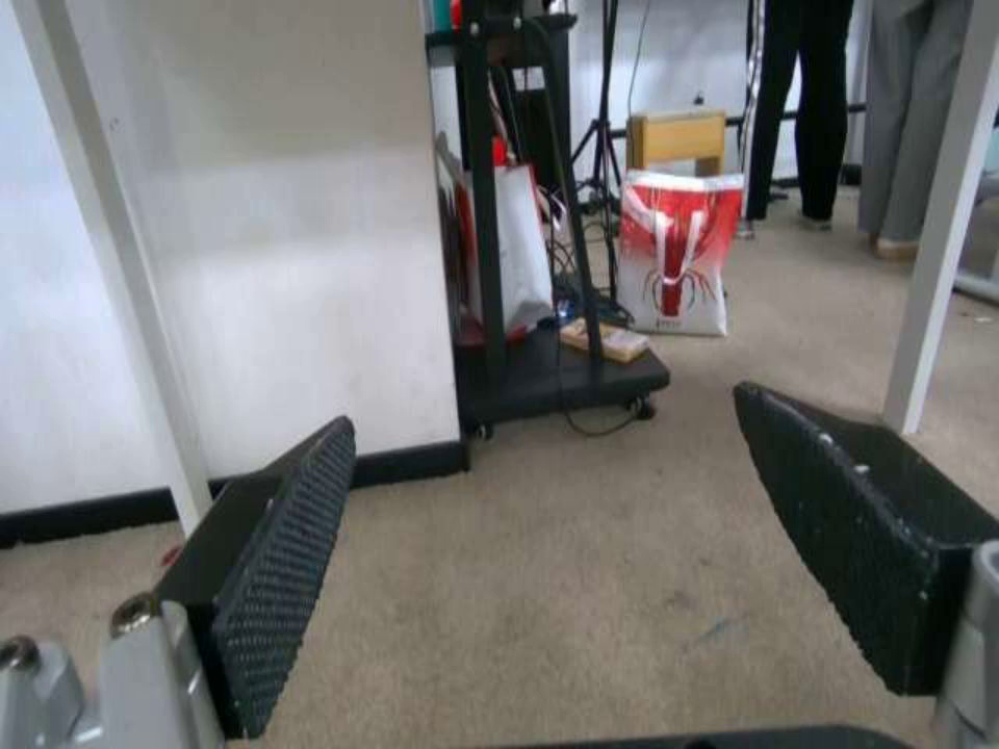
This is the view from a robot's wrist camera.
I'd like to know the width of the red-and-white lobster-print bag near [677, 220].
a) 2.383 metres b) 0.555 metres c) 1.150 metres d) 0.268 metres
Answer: d
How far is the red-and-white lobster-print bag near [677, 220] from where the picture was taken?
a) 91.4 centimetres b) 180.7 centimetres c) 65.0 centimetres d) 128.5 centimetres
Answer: d
